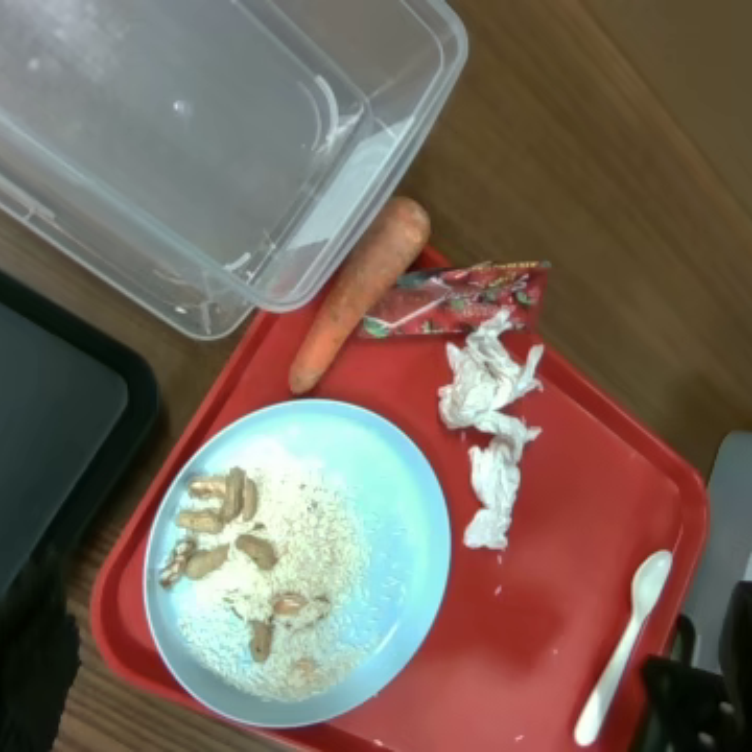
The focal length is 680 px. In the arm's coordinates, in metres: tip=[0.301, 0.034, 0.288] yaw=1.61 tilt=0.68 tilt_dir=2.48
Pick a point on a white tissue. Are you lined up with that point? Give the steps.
White tissue: at (491, 379)
Where the gripper would land, going straight down: (135, 463)
Error right in the image ≈ 0.218 m
Error up in the image ≈ 0.050 m
Image right, in the arm's axes = (cos(yaw), sin(yaw)) = (cos(1.61), sin(1.61)) = (-0.039, 0.999)
Image up, in the arm's axes = (-sin(yaw), cos(yaw)) = (-0.999, -0.039)
Move = error right · image right + error up · image up = 0.218 · (-0.039, 0.999) + 0.050 · (-0.999, -0.039) = (-0.058, 0.216) m
New position = tip + move = (0.301, 0.034) + (-0.058, 0.216) = (0.243, 0.250) m
Length of the move = √((-0.058)² + 0.216²) = 0.224 m
Lined up (within 0.02 m)? 0.224 ≥ 0.02, so no
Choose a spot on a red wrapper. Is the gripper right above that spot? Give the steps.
Red wrapper: at (441, 301)
Where the gripper would land, going straight down: (135, 463)
Error right in the image ≈ 0.181 m
Error up in the image ≈ 0.099 m
Image right, in the arm's axes = (cos(yaw), sin(yaw)) = (cos(1.61), sin(1.61)) = (-0.039, 0.999)
Image up, in the arm's axes = (-sin(yaw), cos(yaw)) = (-0.999, -0.039)
Move = error right · image right + error up · image up = 0.181 · (-0.039, 0.999) + 0.099 · (-0.999, -0.039) = (-0.106, 0.177) m
New position = tip + move = (0.301, 0.034) + (-0.106, 0.177) = (0.195, 0.211) m
Length of the move = √((-0.106)² + 0.177²) = 0.206 m
Lined up (within 0.02 m)? 0.206 ≥ 0.02, so no
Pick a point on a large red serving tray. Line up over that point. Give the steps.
Large red serving tray: at (491, 688)
Where the gripper would land, going straight down: (135, 463)
Error right in the image ≈ 0.235 m
Error up in the image ≈ -0.161 m
Image right, in the arm's axes = (cos(yaw), sin(yaw)) = (cos(1.61), sin(1.61)) = (-0.039, 0.999)
Image up, in the arm's axes = (-sin(yaw), cos(yaw)) = (-0.999, -0.039)
Move = error right · image right + error up · image up = 0.235 · (-0.039, 0.999) + (-0.161) · (-0.999, -0.039) = (0.152, 0.241) m
New position = tip + move = (0.301, 0.034) + (0.152, 0.241) = (0.453, 0.275) m
Length of the move = √(0.152² + 0.241²) = 0.285 m
Lined up before moving (within 0.02 m)? 0.285 ≥ 0.02, so no
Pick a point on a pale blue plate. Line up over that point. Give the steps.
Pale blue plate: at (335, 435)
Where the gripper would land, going straight down: (135, 463)
Error right in the image ≈ 0.112 m
Error up in the image ≈ 0.014 m
Image right, in the arm's axes = (cos(yaw), sin(yaw)) = (cos(1.61), sin(1.61)) = (-0.039, 0.999)
Image up, in the arm's axes = (-sin(yaw), cos(yaw)) = (-0.999, -0.039)
Move = error right · image right + error up · image up = 0.112 · (-0.039, 0.999) + 0.014 · (-0.999, -0.039) = (-0.018, 0.111) m
New position = tip + move = (0.301, 0.034) + (-0.018, 0.111) = (0.283, 0.145) m
Length of the move = √((-0.018)² + 0.111²) = 0.112 m
Lined up before moving (within 0.02 m)? 0.112 ≥ 0.02, so no
